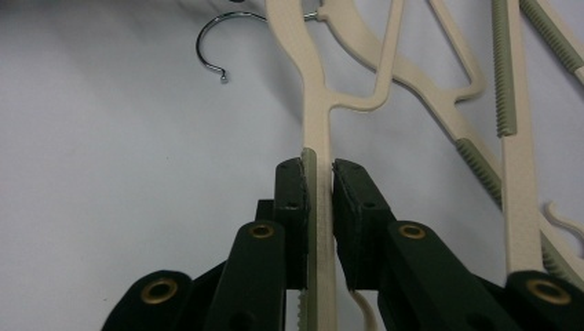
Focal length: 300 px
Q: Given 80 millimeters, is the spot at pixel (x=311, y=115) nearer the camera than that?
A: No.
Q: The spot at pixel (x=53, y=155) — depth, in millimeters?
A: Approx. 158 millimeters.
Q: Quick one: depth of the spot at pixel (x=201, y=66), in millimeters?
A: Approx. 175 millimeters.
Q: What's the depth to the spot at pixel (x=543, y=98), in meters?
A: Approx. 0.15 meters.
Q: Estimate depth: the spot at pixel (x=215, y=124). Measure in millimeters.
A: Approx. 159 millimeters.
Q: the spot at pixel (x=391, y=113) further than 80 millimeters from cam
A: Yes.
